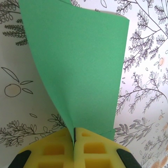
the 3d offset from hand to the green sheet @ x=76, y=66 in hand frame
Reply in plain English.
The green sheet @ x=76, y=66 is 0.2 cm to the right, 4.2 cm up and 1.9 cm forward.
